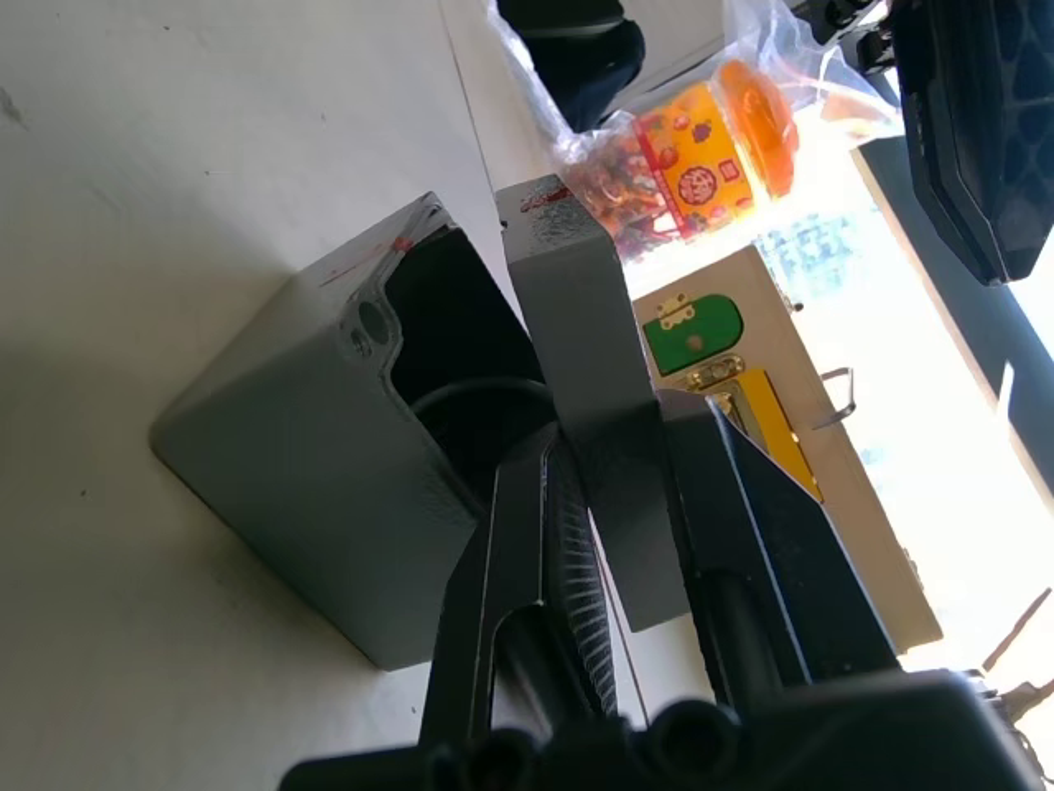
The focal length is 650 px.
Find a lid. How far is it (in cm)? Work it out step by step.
Location: (580, 371)
Endpoints: (559, 414), (651, 383)
Apparent size = √((651 − 559)² + (414 − 383)²) = 97 px
True size ≈ 1.4 cm
Distance from the camera = focal length × true size ÷ apparent size = 650 × 1.4 ÷ 97 = 9.4 cm
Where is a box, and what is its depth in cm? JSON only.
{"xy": [315, 480], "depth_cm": 10.2}
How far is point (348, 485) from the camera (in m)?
0.10
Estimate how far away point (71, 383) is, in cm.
9.3
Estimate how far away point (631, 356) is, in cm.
8.8
